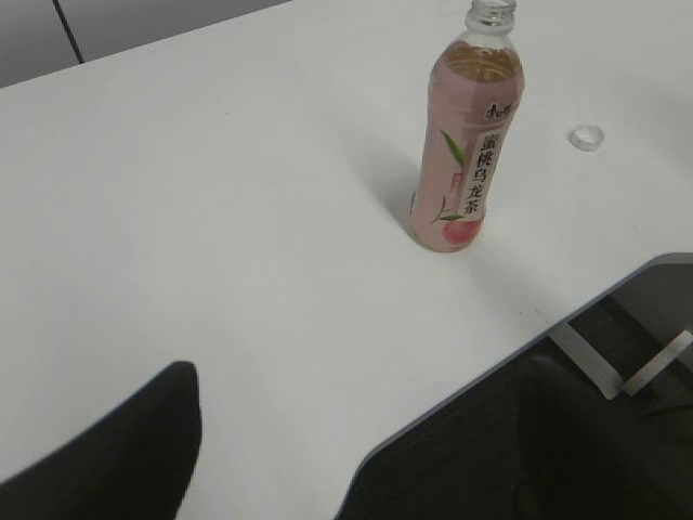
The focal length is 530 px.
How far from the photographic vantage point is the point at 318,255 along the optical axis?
0.365 m

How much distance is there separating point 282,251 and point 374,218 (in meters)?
0.071

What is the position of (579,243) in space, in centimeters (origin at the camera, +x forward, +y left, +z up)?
(38.0, -16.5, 0.1)

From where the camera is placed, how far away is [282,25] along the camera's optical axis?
21.31 inches

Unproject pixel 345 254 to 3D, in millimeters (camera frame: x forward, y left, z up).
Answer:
(366, 1, -7)

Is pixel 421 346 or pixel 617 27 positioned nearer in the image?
pixel 421 346

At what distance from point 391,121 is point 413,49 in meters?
0.109

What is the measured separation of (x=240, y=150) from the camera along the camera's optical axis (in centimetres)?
42.9

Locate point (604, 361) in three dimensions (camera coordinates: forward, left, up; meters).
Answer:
(1.033, -0.495, -0.225)

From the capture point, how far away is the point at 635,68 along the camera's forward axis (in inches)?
20.26

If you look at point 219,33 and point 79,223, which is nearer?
point 79,223

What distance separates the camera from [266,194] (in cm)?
40.0

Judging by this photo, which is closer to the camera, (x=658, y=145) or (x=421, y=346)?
(x=421, y=346)

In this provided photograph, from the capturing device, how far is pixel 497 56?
273 millimetres

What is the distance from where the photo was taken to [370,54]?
1.663 feet

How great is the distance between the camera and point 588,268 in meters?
0.366

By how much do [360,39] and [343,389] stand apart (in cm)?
35.7

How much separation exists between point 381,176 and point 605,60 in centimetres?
28.1

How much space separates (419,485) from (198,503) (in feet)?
2.419

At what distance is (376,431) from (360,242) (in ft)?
0.428

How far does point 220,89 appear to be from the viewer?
47.7 cm
